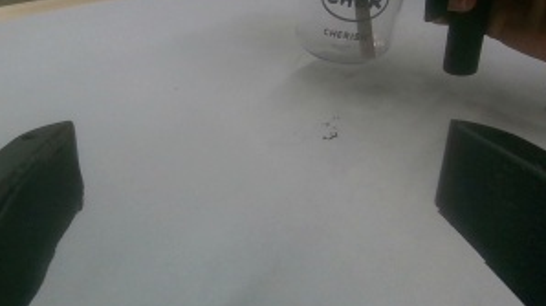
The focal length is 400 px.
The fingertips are 84 millimetres off the table.
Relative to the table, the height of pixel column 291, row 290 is 0 millimetres.
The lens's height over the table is 153 millimetres.
